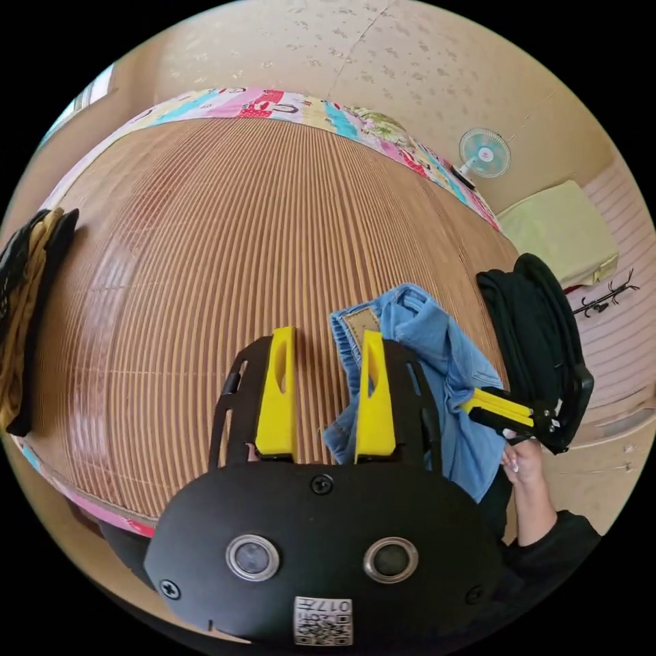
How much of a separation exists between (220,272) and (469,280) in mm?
458

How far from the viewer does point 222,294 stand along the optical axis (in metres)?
0.164

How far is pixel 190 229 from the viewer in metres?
0.168

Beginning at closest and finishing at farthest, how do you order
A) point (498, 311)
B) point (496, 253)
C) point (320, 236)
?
1. point (320, 236)
2. point (498, 311)
3. point (496, 253)

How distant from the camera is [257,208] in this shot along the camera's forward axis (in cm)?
20.5

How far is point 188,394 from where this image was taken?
0.425 ft

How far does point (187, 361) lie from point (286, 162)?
35.2 cm

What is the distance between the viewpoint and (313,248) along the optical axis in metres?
0.215

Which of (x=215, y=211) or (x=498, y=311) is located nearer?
(x=215, y=211)

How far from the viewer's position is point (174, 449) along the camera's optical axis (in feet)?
0.362

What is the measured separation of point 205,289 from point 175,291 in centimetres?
3.1

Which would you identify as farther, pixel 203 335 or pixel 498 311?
pixel 498 311

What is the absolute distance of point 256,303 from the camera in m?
0.173

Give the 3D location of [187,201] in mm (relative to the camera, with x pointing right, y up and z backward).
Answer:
(-188, 175, -176)

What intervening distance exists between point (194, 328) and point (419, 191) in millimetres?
598

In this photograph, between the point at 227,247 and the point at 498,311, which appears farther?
the point at 498,311

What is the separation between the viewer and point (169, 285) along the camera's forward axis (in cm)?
14.6

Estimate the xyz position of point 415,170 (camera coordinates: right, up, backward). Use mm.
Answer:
(305, 583, -499)

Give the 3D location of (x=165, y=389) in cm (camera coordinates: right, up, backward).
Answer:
(-13.9, -4.6, -12.4)

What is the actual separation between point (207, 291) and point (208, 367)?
7.2cm

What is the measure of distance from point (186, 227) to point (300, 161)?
252 millimetres

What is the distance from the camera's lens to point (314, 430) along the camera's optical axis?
15.3cm

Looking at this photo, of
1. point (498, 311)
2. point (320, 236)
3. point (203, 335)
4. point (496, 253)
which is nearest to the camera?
point (203, 335)
